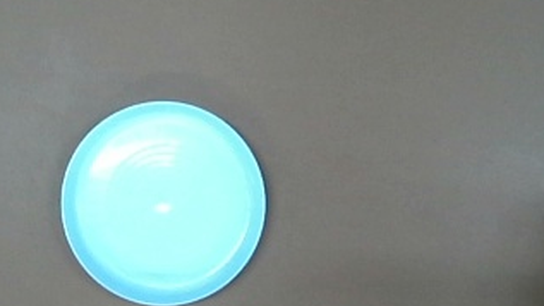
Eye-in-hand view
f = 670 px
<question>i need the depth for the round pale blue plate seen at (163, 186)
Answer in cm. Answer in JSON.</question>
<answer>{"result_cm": 61.3}</answer>
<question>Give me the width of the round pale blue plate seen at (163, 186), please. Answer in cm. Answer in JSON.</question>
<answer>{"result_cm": 18.4}</answer>
